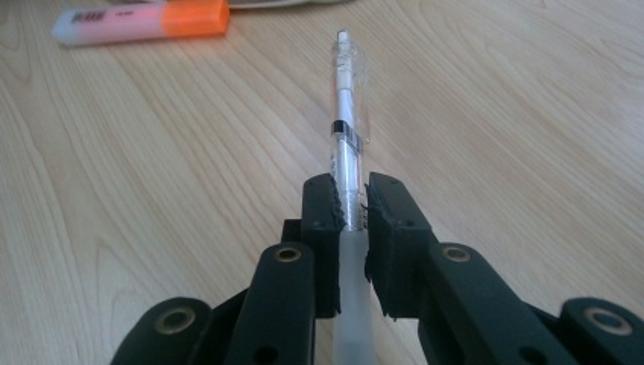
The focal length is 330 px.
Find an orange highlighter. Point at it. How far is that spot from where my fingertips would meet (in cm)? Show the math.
Where the fingertips would meet: at (347, 201), depth ≈ 11.2 cm
Orange highlighter: at (140, 22), depth ≈ 20.9 cm
Forward = object depth - fingertip depth = 20.9 - 11.2 = 9.7 cm
Right of the fingertips ≈ -12.4 cm
Down from the fingertips ≈ -10.9 cm
Total distance = √(forward² + right² + down²) = √(9.7² + (-12.4)² + (-10.9)²) = 19.1 cm
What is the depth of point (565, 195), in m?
0.149
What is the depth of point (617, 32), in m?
0.187
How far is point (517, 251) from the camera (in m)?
0.140
